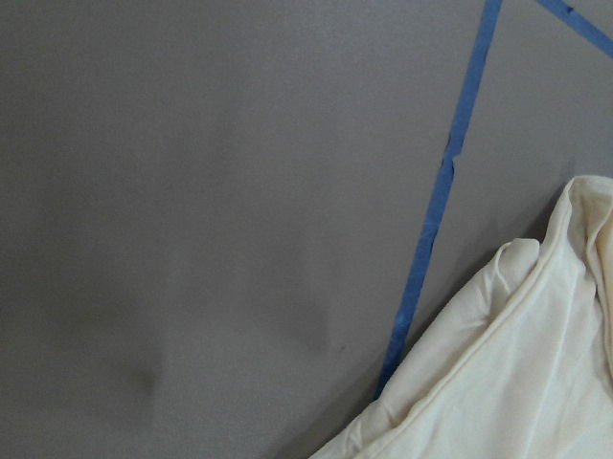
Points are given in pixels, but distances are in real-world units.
Can you measure point (x=28, y=143) to point (x=72, y=348)?
Answer: Roughly 7.1 centimeters.
So how far away from us is point (x=259, y=149) in this picture?
Answer: Around 17.8 centimeters.
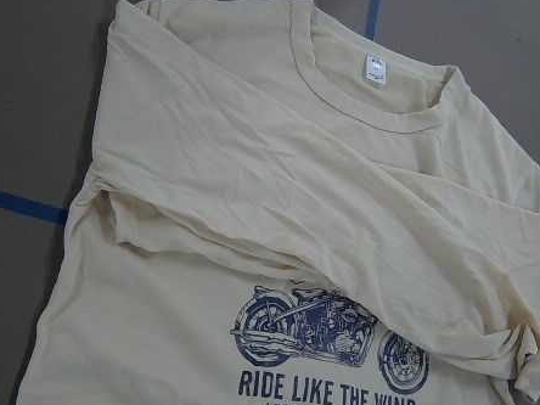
Can you measure point (x=356, y=283) to point (x=163, y=80)?
Answer: Roughly 21.3 centimeters.
So how far away from us is point (x=114, y=0) in this picture?
Answer: Around 41.7 centimeters.
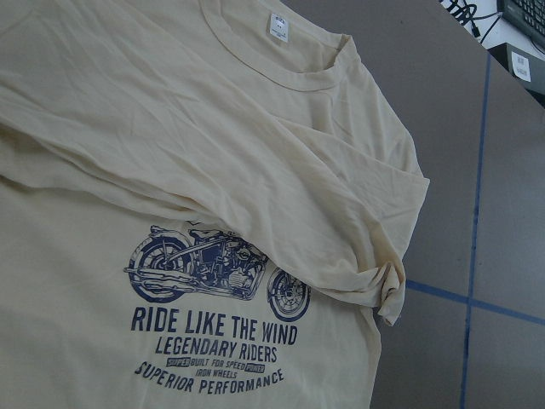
Can you measure point (x=108, y=164) to point (x=185, y=305)?
Answer: Roughly 11.8 centimeters.
So how far away from us is point (x=265, y=145) in this picture?
Answer: Around 35.8 centimeters.
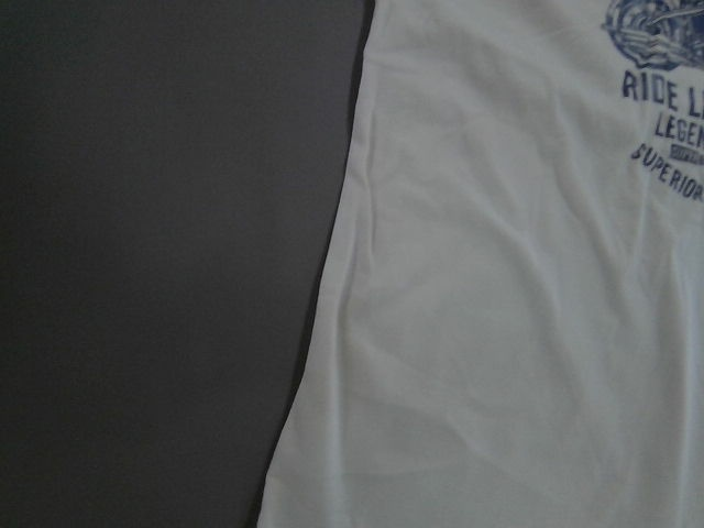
Can you measure point (x=338, y=364) to point (x=627, y=255)?
Answer: Roughly 15.7 centimeters.
So how far away from us is point (x=28, y=120) in this picture?
Answer: Around 20.1 centimeters.
